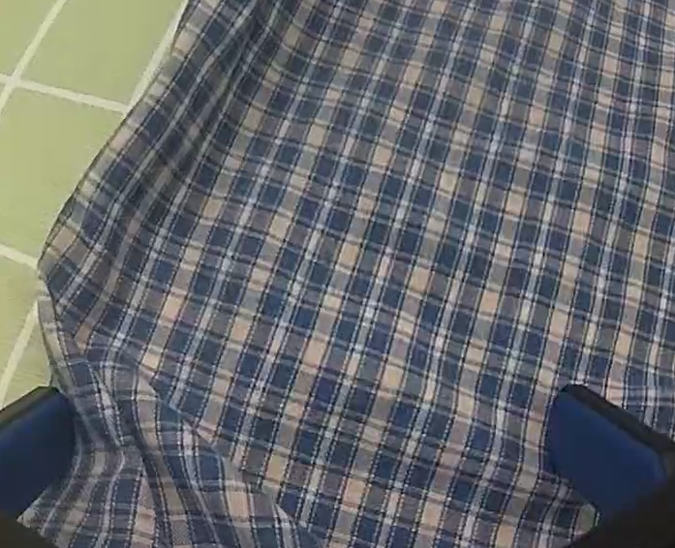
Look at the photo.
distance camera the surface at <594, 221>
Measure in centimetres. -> Approx. 17 centimetres.
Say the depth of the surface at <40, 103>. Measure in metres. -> Approx. 0.18 metres.
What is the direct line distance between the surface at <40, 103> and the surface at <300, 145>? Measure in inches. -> Approx. 3 inches.
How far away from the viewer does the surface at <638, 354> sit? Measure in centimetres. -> Approx. 16 centimetres.
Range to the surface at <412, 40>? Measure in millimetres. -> Approx. 188 millimetres.
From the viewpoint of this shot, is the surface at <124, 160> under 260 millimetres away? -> Yes.
